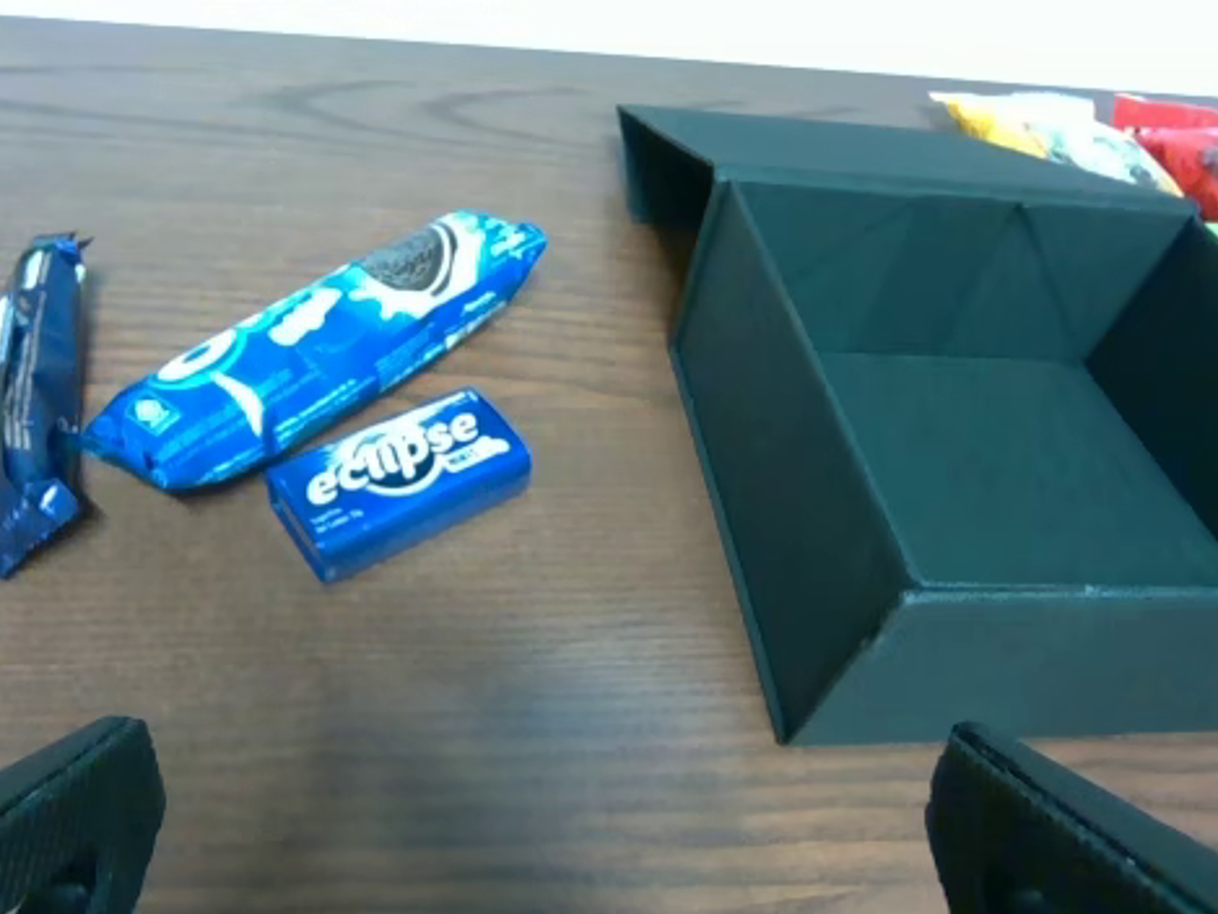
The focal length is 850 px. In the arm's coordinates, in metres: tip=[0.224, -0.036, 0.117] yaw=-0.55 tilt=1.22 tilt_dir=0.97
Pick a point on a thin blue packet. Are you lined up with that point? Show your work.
Thin blue packet: at (333, 346)
Where the gripper would land if it went straight down: below the picture
Error right in the picture ~ -0.058 m
Error up in the picture ~ 0.184 m
Picture right, in the arm's axes = (cos(yaw), sin(yaw)) = (cos(-0.55), sin(-0.55)) = (0.853, -0.523)
Picture up, in the arm's axes = (-sin(yaw), cos(yaw)) = (0.523, 0.853)
Move = error right * picture right + error up * picture up = -0.058 * (0.853, -0.523) + 0.184 * (0.523, 0.853) = (0.047, 0.187) m
New position = tip + move = (0.224, -0.036) + (0.047, 0.187) = (0.271, 0.151) m
Distance to move = sqrt(0.047**2 + 0.187**2) = 0.193 m
Lined up (within 0.02 m)? 0.193 >= 0.02, so no
